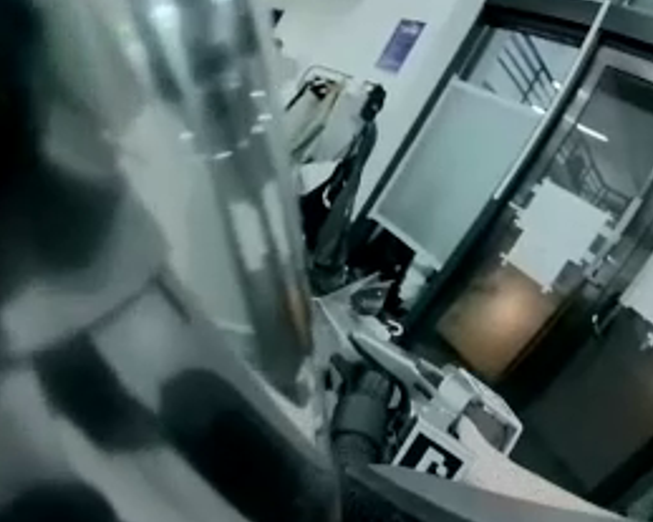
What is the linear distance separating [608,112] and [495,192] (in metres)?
0.875

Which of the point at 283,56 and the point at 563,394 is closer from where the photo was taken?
the point at 563,394

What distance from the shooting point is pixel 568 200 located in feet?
7.133

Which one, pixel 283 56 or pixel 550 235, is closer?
pixel 550 235

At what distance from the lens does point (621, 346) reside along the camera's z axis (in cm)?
183.1

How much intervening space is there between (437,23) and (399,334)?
2.347m

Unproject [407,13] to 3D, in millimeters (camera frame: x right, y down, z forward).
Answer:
(703, -2026, 2873)

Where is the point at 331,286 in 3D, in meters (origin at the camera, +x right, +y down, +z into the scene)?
(0.041, 0.195, 2.968)

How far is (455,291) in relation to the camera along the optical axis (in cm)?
262.2

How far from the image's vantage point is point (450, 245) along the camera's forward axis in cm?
273.5

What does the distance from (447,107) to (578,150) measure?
110.2cm

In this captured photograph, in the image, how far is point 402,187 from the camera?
3.125 m

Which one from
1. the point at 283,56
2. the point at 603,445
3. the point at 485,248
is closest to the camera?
the point at 603,445

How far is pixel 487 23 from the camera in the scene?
2778 mm

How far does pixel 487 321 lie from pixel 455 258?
47.4 centimetres

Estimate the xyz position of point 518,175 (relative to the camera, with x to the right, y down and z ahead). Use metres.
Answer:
(1.243, -0.557, 2.373)

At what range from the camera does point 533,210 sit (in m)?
2.325

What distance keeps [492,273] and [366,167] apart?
4.179 feet

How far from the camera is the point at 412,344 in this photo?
2.774 metres

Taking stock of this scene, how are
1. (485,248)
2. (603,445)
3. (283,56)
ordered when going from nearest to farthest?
(603,445) < (485,248) < (283,56)

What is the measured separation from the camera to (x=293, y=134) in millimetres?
2848

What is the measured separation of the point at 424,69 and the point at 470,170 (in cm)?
85.1
